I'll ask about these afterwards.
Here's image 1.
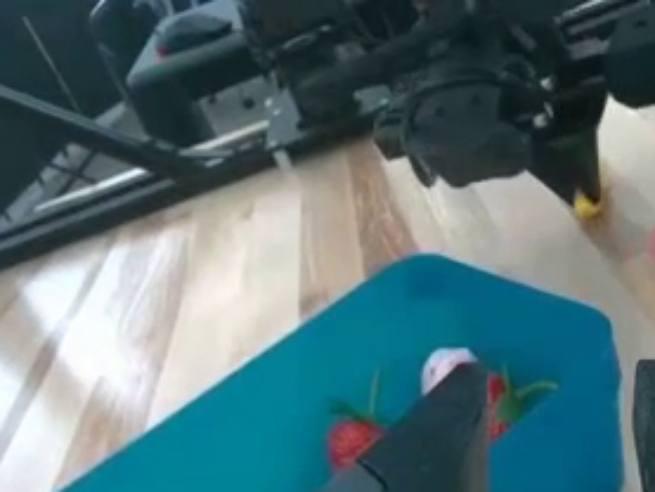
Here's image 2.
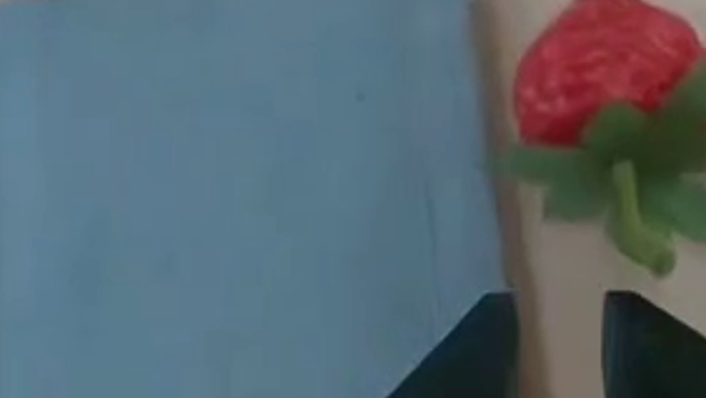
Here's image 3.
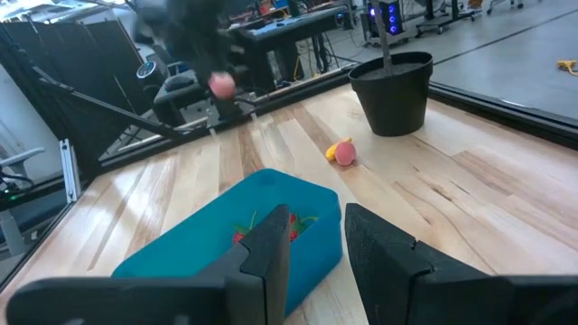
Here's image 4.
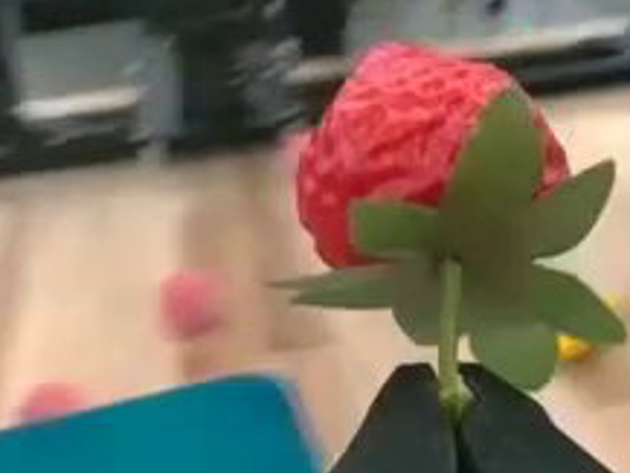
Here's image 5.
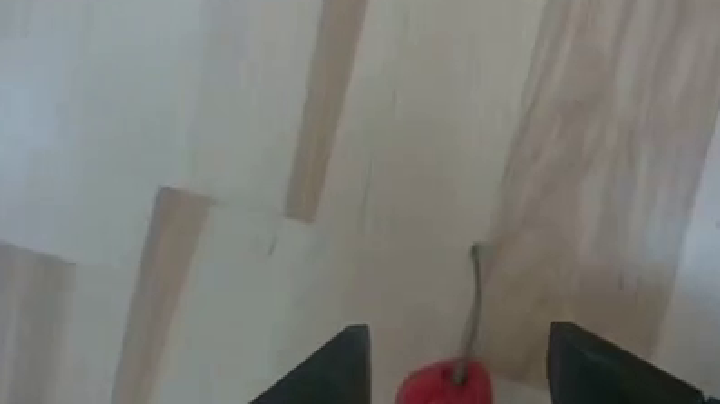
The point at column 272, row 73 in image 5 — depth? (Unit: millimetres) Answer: The depth is 153 millimetres.
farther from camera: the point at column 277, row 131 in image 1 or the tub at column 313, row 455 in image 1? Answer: The point at column 277, row 131 in image 1 is more distant.
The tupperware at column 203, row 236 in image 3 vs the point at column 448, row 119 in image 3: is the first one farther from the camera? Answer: No.
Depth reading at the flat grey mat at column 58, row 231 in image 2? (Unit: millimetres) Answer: I'd estimate 192 millimetres.
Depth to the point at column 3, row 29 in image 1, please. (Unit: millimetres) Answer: Roughly 3807 millimetres from the viewpoint.
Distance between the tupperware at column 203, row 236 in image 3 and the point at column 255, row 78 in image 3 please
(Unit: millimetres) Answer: I get 893 millimetres.
